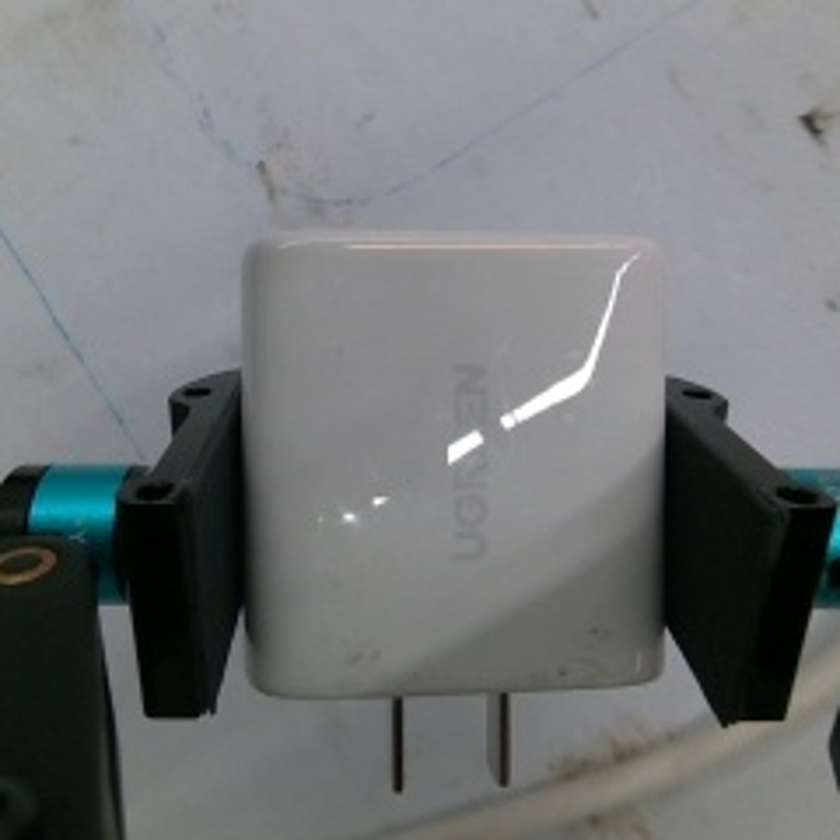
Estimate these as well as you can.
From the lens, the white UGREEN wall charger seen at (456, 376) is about 8.7 cm away.
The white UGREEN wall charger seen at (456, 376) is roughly 4.8 cm across.
